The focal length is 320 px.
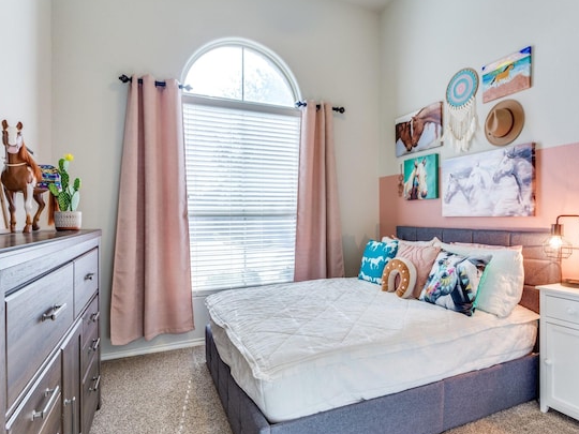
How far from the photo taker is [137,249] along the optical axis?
112 inches

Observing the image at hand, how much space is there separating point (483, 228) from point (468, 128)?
0.86 m

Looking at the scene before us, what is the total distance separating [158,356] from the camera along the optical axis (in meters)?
2.83

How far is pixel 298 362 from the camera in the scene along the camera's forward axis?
54.6 inches

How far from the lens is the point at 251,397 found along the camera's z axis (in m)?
1.44

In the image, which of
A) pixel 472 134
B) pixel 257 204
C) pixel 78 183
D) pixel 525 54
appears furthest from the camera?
pixel 257 204

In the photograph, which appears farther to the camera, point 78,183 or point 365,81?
point 365,81

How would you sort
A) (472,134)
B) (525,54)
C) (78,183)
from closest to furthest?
(78,183)
(525,54)
(472,134)

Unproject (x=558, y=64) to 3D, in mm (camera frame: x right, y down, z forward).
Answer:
(1773, -1005, 2081)

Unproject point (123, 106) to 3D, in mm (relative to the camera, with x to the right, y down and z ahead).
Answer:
(-1433, -958, 2852)

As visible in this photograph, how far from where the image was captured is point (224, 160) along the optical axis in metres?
3.19

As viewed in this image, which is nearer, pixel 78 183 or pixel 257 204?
pixel 78 183

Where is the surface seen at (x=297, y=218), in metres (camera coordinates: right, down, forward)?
(0.09, 0.01, 3.35)

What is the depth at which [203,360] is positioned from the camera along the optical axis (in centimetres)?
272

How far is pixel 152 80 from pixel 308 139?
151 cm

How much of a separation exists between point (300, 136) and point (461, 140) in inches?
59.7

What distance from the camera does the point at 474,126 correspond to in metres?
2.64

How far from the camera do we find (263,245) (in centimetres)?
339

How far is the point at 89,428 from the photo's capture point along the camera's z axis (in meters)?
1.76

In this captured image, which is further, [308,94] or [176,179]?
[308,94]

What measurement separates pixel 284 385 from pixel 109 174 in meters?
2.36

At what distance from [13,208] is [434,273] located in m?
2.46

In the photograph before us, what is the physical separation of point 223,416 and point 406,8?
4.01m
